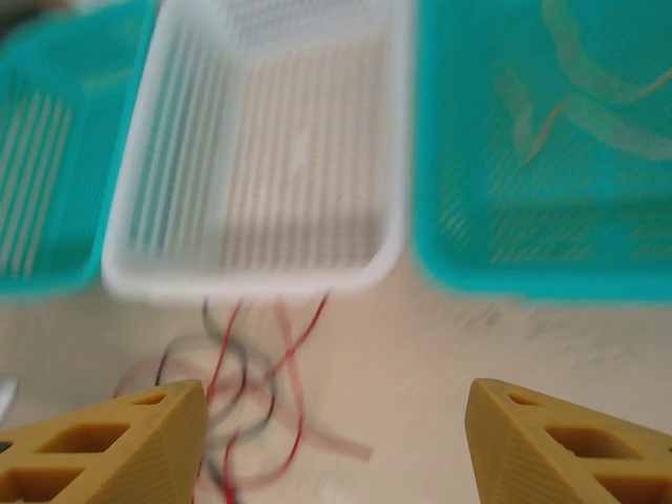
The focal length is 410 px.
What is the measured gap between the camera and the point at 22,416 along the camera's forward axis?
480 mm

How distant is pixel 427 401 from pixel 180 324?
10.43 inches

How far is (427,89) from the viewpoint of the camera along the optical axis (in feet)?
0.950

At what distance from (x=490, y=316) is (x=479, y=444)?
26.2cm

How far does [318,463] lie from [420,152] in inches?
10.36

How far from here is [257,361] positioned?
15.45 inches

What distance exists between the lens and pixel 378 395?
344 millimetres

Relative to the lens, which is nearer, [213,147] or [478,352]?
[478,352]

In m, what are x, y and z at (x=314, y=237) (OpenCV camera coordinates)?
(-0.018, -0.011, 0.401)

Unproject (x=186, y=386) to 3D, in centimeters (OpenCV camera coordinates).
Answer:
(-3.1, 2.9, 8.6)

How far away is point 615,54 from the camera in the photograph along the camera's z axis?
1.154ft

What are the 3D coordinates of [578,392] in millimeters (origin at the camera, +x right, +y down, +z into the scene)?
(175, 102, 294)

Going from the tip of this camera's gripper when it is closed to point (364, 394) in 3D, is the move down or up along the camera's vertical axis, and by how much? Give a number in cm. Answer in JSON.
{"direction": "down", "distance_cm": 8.8}

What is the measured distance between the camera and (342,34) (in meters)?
0.465

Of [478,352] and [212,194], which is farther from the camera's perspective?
[212,194]

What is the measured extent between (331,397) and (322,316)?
71 mm

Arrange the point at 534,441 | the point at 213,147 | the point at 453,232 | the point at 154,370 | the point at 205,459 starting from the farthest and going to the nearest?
the point at 213,147
the point at 154,370
the point at 205,459
the point at 453,232
the point at 534,441

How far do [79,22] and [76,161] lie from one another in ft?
0.592

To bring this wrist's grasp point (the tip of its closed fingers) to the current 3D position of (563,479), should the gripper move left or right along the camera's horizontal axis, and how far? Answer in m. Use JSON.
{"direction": "right", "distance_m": 0.031}

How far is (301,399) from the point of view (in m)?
0.366

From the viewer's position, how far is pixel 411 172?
27.9 cm

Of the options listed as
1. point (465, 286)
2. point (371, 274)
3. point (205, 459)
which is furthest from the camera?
point (205, 459)

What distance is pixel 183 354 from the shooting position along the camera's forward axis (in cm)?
42.5

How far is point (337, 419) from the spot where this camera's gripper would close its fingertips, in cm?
27.9

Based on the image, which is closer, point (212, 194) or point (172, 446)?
point (172, 446)

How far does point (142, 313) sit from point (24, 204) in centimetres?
24.2

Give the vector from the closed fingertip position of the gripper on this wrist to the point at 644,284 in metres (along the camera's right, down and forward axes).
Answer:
(0.158, -0.016, 0.115)
